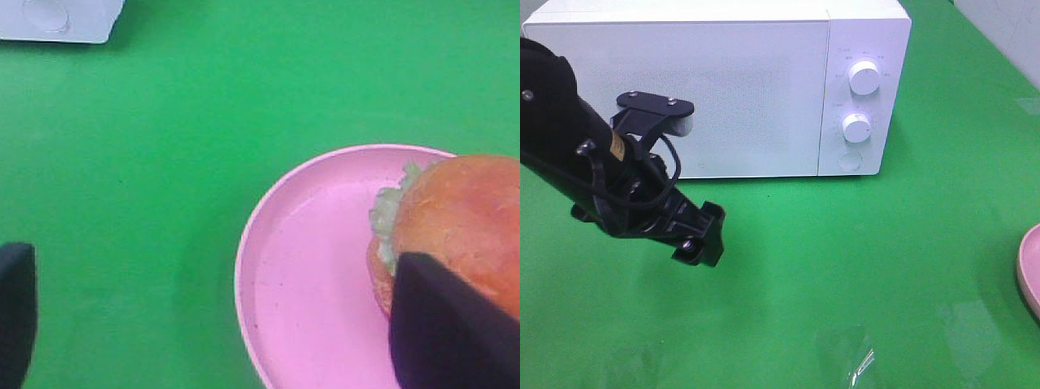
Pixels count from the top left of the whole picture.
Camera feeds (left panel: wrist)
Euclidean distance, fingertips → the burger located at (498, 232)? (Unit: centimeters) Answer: approximately 21.7 cm
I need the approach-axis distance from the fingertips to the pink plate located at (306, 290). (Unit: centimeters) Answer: approximately 21.8 cm
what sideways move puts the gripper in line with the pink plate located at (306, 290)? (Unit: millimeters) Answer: right 55 mm
